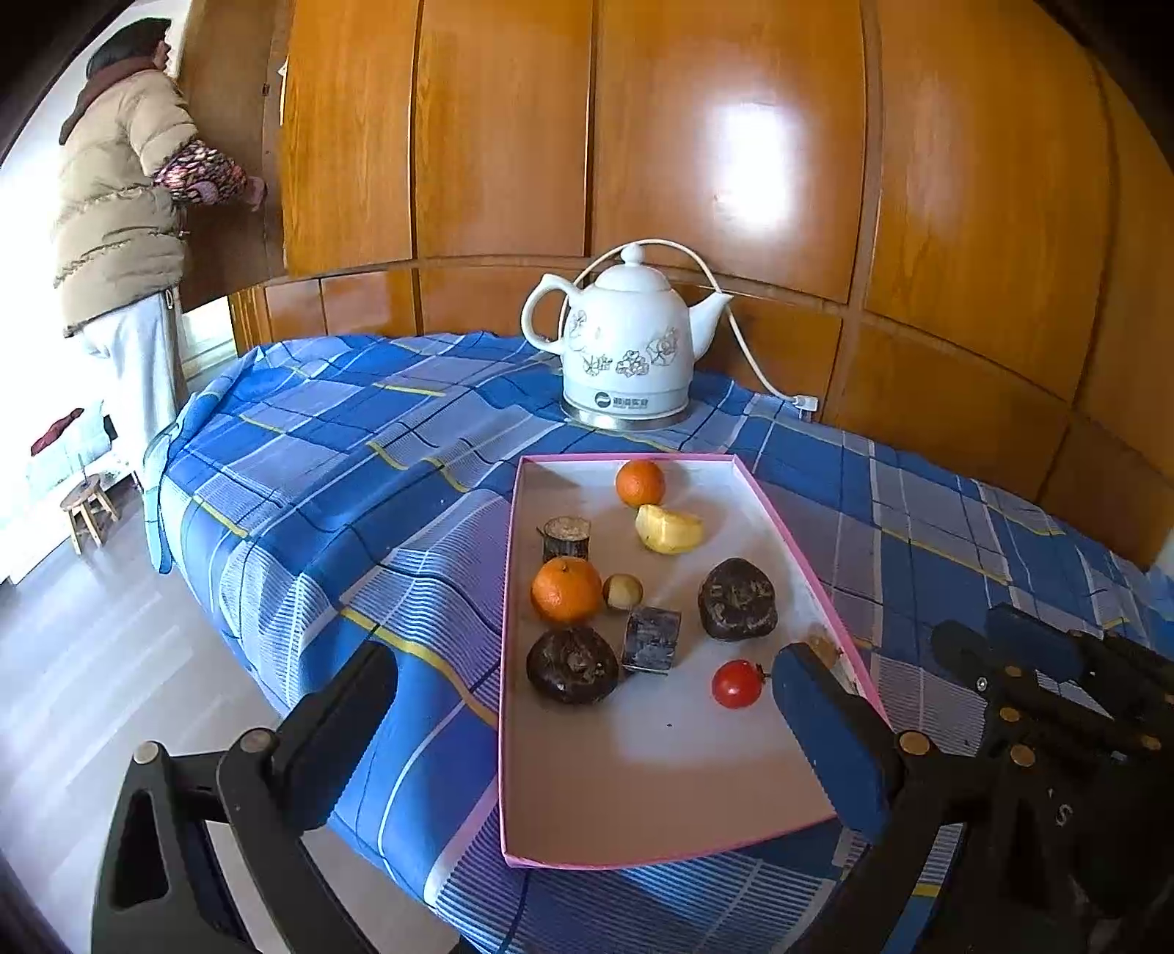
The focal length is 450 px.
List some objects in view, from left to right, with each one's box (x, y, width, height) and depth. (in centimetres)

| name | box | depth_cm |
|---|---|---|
| white ceramic electric kettle | [521, 244, 211, 182] | 42.8 |
| dark brown round object | [526, 626, 93, 78] | 21.2 |
| dark brown round object | [539, 515, 52, 49] | 28.9 |
| small brown nut | [603, 573, 40, 38] | 25.7 |
| dark gray cube | [621, 606, 61, 68] | 21.6 |
| yellow fruit piece | [635, 504, 69, 51] | 30.2 |
| dark brown round object | [698, 558, 81, 83] | 24.6 |
| red cherry tomato | [711, 659, 55, 50] | 20.3 |

